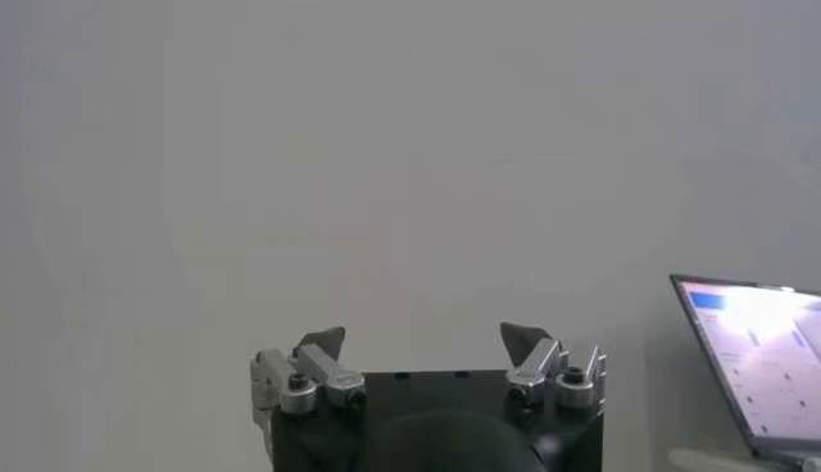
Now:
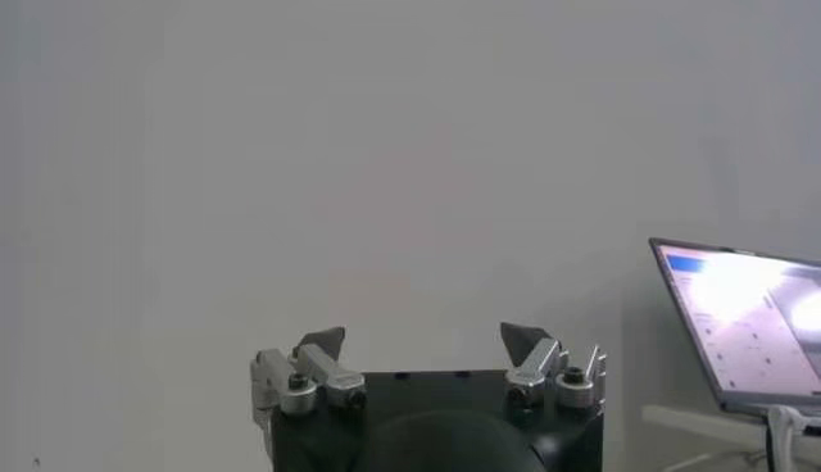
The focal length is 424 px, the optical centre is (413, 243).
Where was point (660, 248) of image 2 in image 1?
[681, 284]
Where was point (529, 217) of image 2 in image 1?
[546, 255]
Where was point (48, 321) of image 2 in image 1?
[82, 365]
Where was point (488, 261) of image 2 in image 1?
[506, 300]
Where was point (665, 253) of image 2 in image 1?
[687, 290]
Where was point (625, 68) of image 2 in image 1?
[638, 106]
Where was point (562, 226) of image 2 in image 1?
[580, 263]
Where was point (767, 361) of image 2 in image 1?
[801, 404]
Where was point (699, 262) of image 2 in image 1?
[723, 298]
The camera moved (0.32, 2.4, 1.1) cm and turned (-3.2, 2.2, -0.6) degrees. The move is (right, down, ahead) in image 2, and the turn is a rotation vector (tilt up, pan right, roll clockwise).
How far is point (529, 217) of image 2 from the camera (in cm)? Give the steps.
Same point in image 1: (546, 255)
Lens distortion: small
Without the rotation = (546, 255) rotated by (3.2, -2.2, 0.6) degrees = (528, 233)
Parallax in y = 233 - 217 = 16 px
Pixels from centre = 233 - 243 = -10 px
Depth = (focal length * move down - pixels from centre * move ahead) / parallax = (424 * 2.4 - (-10) * 1.1) / 16 = (1017.6 - (-11)) / 16 = 1028.6 / 16 = 64.3 cm
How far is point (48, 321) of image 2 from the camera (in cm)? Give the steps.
Same point in image 1: (82, 365)
Lens distortion: small
Without the rotation = (82, 365) rotated by (3.2, -2.2, 0.6) degrees = (59, 340)
Parallax in y = 340 - 321 = 19 px
Pixels from centre = 340 - 243 = 97 px
Depth = (focal length * move down - pixels from centre * move ahead) / parallax = (424 * 2.4 - 97 * 1.1) / 19 = (1017.6 - 106.7) / 19 = 910.9 / 19 = 47.9 cm
